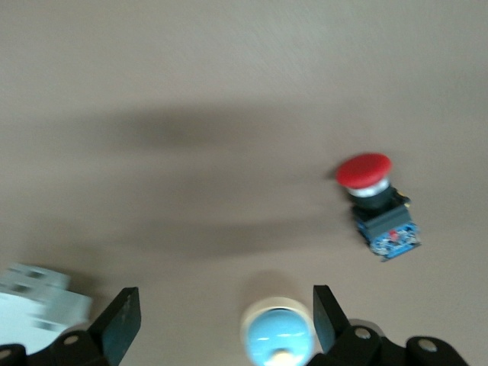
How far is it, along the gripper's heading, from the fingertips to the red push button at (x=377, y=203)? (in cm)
About 5.0 cm

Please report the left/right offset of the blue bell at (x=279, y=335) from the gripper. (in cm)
3.9 cm to the right

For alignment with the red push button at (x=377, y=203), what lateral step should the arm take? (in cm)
10.5 cm to the right

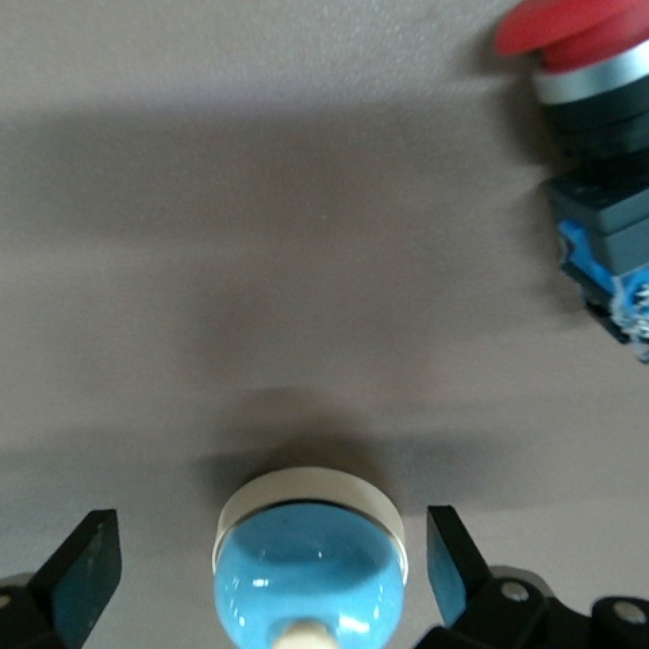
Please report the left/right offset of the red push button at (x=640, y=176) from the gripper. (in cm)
7.4 cm to the right

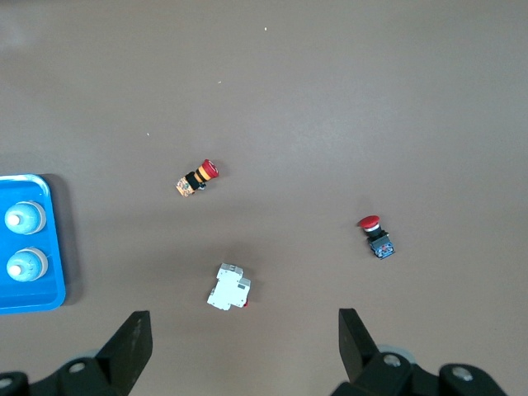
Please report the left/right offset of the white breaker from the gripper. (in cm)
5.3 cm to the left

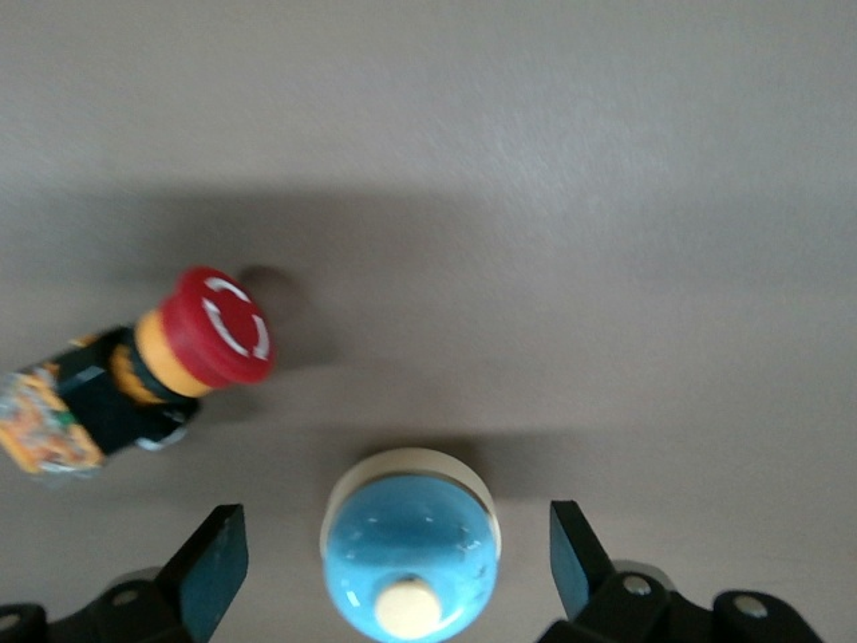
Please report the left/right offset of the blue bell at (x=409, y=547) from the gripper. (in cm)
0.4 cm to the right

